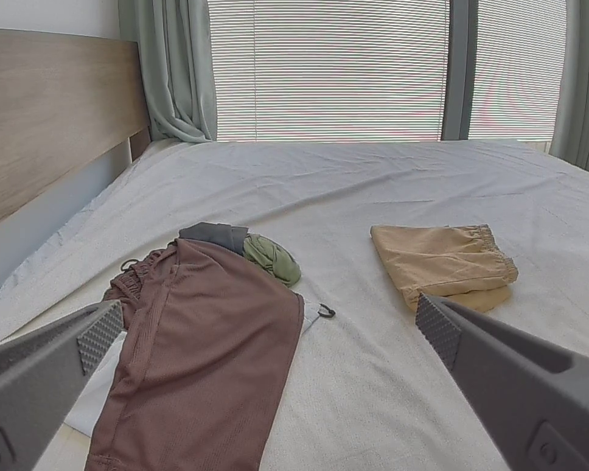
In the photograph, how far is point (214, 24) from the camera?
1.184 metres

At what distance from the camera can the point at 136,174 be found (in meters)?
0.988

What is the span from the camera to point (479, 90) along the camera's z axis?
1.479 meters

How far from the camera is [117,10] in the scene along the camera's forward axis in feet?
3.074

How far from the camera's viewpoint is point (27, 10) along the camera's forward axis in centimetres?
47.5

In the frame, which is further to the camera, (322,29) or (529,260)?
(322,29)

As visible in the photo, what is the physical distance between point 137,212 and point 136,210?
0.016 meters

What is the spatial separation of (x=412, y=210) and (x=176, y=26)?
1.160m

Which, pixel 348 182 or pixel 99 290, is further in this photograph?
pixel 348 182

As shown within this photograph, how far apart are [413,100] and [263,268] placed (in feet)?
4.589

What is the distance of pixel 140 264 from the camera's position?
1.754 ft

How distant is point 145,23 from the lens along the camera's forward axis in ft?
3.304

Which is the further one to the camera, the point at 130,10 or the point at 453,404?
the point at 130,10

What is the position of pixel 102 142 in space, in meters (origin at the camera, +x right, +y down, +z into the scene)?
(-0.638, -0.281, 0.900)

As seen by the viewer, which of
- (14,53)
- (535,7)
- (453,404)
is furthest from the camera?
(535,7)

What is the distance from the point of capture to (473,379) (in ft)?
0.261

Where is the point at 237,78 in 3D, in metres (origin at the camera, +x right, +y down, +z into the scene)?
(-0.265, -0.733, 1.341)

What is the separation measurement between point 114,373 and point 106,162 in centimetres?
86.5

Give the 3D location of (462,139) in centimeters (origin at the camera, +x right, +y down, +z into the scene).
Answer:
(93.3, -47.9, 158.3)

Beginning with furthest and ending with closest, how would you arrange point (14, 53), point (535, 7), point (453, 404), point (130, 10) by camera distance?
point (535, 7), point (130, 10), point (14, 53), point (453, 404)

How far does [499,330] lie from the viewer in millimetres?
78

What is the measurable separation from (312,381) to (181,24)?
134.4 centimetres

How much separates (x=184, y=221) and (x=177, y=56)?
33.09 inches
